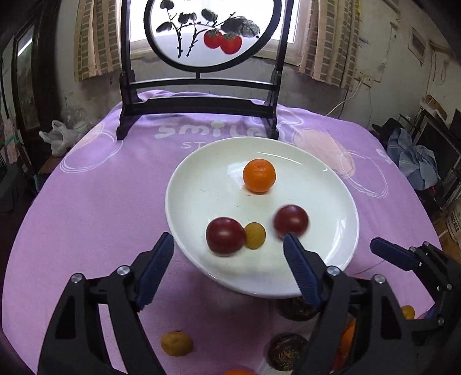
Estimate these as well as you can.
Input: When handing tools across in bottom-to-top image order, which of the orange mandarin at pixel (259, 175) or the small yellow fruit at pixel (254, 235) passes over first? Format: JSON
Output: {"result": "the small yellow fruit"}
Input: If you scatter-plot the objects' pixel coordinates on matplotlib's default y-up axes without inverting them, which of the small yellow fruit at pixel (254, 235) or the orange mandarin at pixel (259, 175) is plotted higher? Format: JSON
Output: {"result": "the small yellow fruit"}
